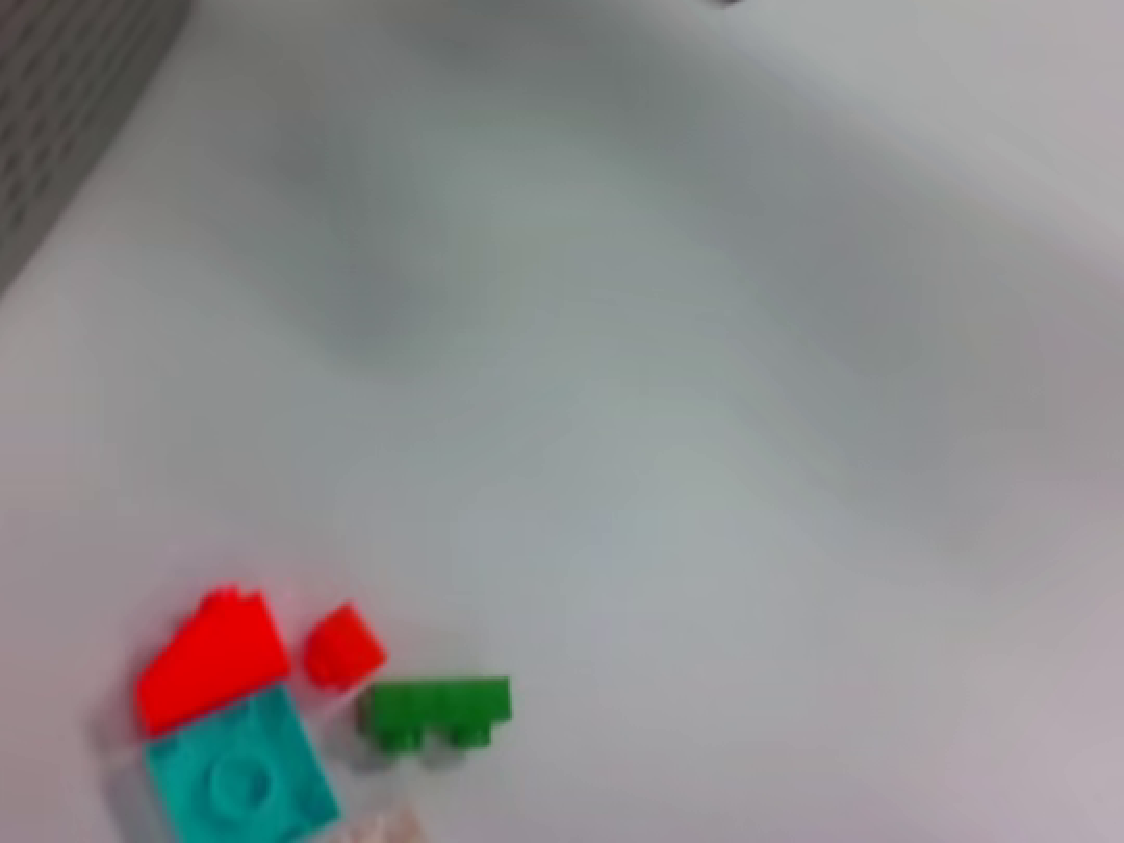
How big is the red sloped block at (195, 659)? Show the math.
Actual size ≈ 3.1 cm
Endpoints: (135, 687), (273, 624)
Apparent size = √((273 − 135)² + (687 − 624)²) = 152 px
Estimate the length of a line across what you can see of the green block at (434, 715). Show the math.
Actual size ≈ 3.3 cm
Endpoints: (358, 718), (510, 714)
Apparent size = √((510 − 358)² + (718 − 714)²) = 152 px
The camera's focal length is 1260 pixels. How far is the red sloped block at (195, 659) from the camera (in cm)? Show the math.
Depth = focal length × actual size / apparent size = 1260 × 3.1 / 152 = 25.7 cm
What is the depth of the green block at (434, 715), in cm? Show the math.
Depth = focal length × actual size / apparent size = 1260 × 3.3 / 152 = 27.4 cm
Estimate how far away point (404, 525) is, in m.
0.307
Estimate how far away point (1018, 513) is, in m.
0.358
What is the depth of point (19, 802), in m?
0.260
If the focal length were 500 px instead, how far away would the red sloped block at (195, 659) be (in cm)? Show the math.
Depth = focal length × actual size / apparent size = 500 × 3.1 / 152 = 10.2 cm
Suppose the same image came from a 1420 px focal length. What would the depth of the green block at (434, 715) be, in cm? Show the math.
Depth = focal length × actual size / apparent size = 1420 × 3.3 / 152 = 30.8 cm
